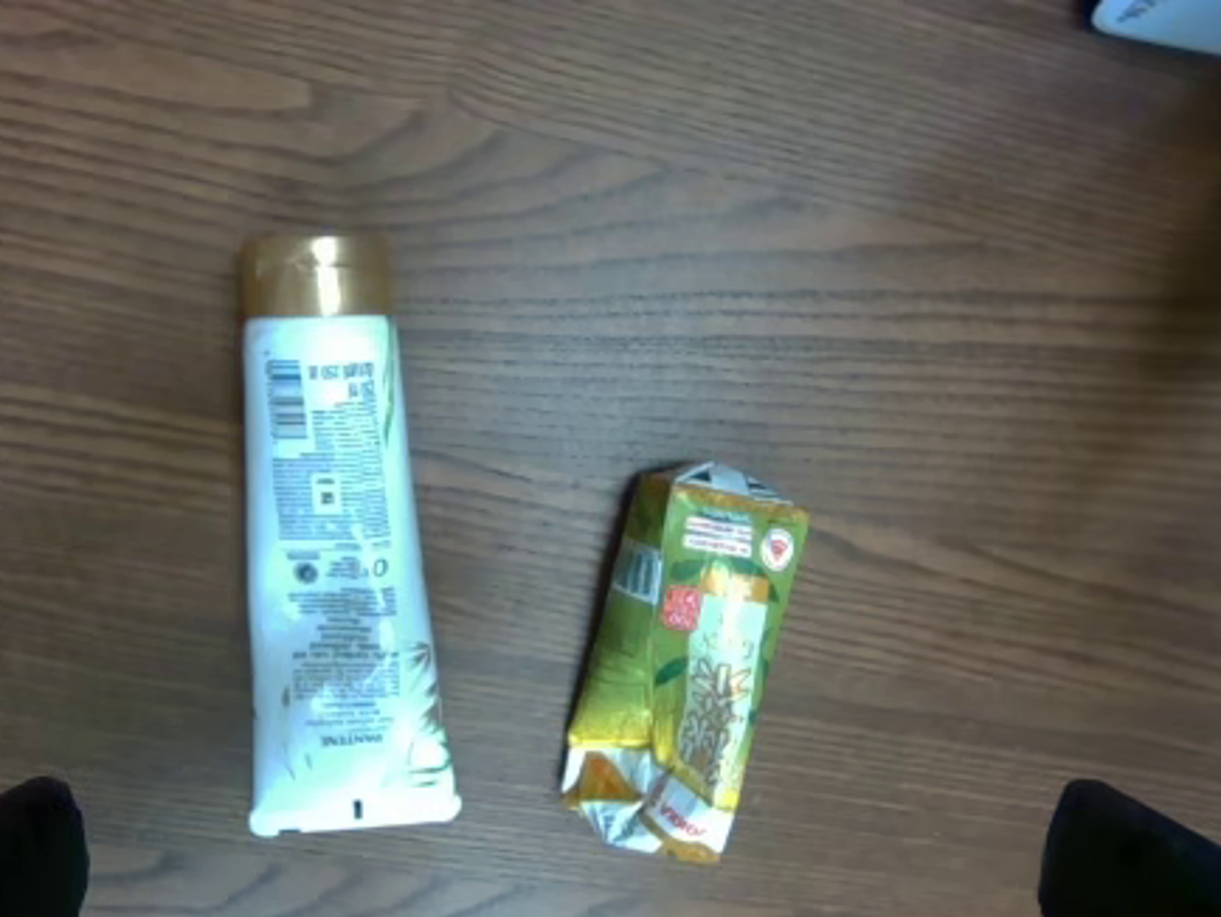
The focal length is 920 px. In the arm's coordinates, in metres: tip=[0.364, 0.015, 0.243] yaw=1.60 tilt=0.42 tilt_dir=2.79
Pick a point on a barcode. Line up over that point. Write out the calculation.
Barcode: at (282, 369)
Going straight down, the gripper lands at: (433, 551)
Gap right in the image: about -0.049 m
Gap up in the image: about 0.062 m
Image right, in the arm's axes = (cos(yaw), sin(yaw)) = (cos(1.60), sin(1.60)) = (-0.029, 1.000)
Image up, in the arm's axes = (-sin(yaw), cos(yaw)) = (-1.000, -0.029)
Move = gap right * image right + gap up * image up = -0.049 * (-0.029, 1.000) + 0.062 * (-1.000, -0.029) = (-0.061, -0.051) m
Goal = tip + move = (0.364, 0.015) + (-0.061, -0.051) = (0.303, -0.036) m
Length of the move = sqrt((-0.061)^2 + (-0.051)^2) = 0.080 m
Lined up before moving (within 0.02 m)? 0.080 >= 0.02, so no
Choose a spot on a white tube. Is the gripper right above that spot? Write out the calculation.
White tube: at (353, 746)
Going straight down, the gripper lands at: (433, 551)
Gap right in the image: about -0.029 m
Gap up in the image: about -0.068 m
Image right, in the arm's axes = (cos(yaw), sin(yaw)) = (cos(1.60), sin(1.60)) = (-0.029, 1.000)
Image up, in the arm's axes = (-sin(yaw), cos(yaw)) = (-1.000, -0.029)
Move = gap right * image right + gap up * image up = -0.029 * (-0.029, 1.000) + (-0.068) * (-1.000, -0.029) = (0.069, -0.027) m
Goal = tip + move = (0.364, 0.015) + (0.069, -0.027) = (0.433, -0.012) m
Length of the move = sqrt(0.069^2 + (-0.027)^2) = 0.074 m
Lined up (within 0.02 m)? 0.074 >= 0.02, so no
